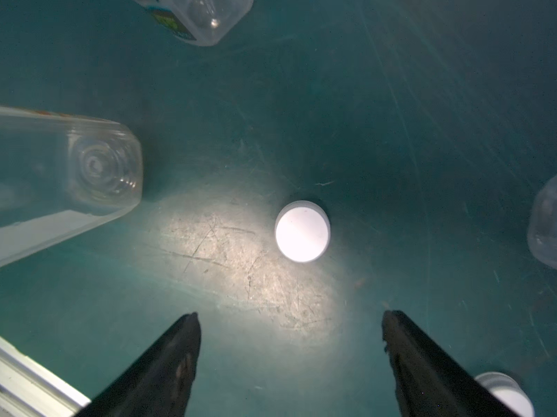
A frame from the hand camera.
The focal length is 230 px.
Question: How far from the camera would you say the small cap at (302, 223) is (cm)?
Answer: Maybe 16.6 centimeters.

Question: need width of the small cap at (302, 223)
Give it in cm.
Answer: Maybe 3.9 centimeters.

